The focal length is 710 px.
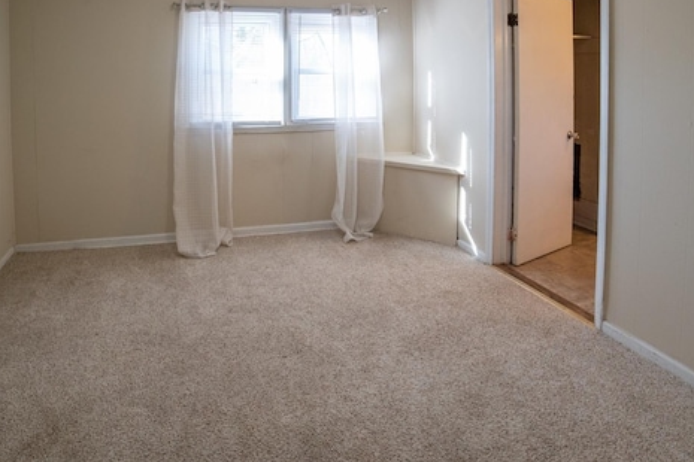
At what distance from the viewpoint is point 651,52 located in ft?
10.6

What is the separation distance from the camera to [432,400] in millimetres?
2983

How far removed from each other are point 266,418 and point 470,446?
2.72 feet

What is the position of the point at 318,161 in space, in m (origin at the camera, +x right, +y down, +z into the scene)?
(-0.24, -0.60, 6.13)

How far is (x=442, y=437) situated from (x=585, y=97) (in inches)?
182

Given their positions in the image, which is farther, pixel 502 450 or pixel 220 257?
pixel 220 257

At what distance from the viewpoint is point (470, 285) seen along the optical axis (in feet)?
15.1

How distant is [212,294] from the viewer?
178 inches

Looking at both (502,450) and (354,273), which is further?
(354,273)

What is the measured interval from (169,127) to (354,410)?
3561 mm

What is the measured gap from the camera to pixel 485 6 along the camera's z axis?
16.0ft

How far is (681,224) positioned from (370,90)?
3.30 m

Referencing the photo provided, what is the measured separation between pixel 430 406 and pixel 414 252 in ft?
8.43

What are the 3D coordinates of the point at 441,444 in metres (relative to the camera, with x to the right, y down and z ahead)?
(0.35, 0.80, 2.62)

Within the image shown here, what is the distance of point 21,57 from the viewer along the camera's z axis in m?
5.41

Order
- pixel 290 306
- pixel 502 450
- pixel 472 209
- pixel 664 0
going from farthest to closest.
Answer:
pixel 472 209
pixel 290 306
pixel 664 0
pixel 502 450

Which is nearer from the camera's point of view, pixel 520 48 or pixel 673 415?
pixel 673 415

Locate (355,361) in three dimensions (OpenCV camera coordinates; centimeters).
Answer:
(5, 63, 341)

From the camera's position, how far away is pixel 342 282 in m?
4.71

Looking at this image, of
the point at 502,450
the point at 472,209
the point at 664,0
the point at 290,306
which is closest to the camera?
the point at 502,450

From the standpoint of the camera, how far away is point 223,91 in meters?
5.59

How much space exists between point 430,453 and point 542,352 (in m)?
1.15

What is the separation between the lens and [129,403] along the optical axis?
303 centimetres
